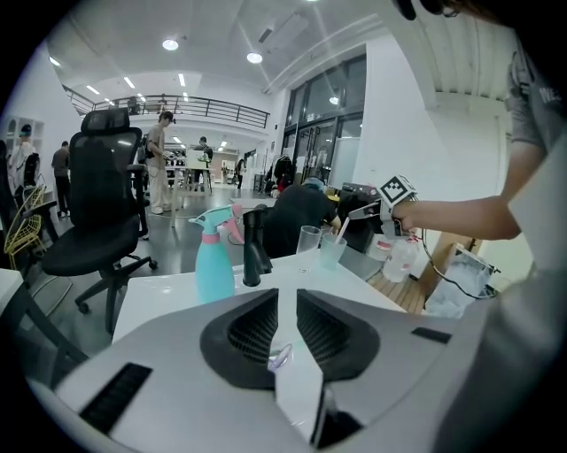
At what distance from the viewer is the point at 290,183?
430.3 cm

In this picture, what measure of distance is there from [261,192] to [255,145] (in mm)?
2642

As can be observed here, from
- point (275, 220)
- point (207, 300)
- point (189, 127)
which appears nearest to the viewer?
point (207, 300)

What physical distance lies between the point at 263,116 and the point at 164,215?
565.2 cm

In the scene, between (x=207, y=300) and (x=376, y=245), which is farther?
(x=376, y=245)

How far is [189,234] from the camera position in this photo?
4.510 ft

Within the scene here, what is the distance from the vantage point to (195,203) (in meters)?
2.577

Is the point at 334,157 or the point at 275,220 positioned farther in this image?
the point at 334,157

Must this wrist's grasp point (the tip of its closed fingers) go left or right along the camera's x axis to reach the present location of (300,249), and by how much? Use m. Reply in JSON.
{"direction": "right", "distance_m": 0.037}

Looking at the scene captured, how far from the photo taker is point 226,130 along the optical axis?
14.136ft

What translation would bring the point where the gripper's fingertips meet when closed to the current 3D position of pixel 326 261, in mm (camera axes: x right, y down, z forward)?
(126, 63, 301)

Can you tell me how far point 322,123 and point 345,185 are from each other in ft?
8.809

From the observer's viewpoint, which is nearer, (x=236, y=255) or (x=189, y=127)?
(x=236, y=255)

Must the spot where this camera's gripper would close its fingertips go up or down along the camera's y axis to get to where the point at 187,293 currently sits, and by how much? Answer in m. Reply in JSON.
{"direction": "down", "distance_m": 0.094}

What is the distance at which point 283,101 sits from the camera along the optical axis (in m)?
4.036

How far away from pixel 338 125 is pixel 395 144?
1.692m

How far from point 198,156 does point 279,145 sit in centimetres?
407.6

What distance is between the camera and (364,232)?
5.086ft

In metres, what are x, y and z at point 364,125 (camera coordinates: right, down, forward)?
(1.498, -1.891, 1.938)

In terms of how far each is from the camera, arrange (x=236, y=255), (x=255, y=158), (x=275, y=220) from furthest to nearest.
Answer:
(x=255, y=158)
(x=236, y=255)
(x=275, y=220)

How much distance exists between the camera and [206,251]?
207 mm

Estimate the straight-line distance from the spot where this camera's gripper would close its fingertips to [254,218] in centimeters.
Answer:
16.6

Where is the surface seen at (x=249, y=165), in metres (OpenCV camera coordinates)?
(-1.627, -2.744, 5.732)

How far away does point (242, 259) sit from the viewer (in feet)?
3.811

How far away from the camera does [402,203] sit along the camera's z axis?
0.869ft

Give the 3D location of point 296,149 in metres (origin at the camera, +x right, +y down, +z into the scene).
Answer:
(0.385, -2.560, 4.099)

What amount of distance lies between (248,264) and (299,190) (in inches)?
27.88
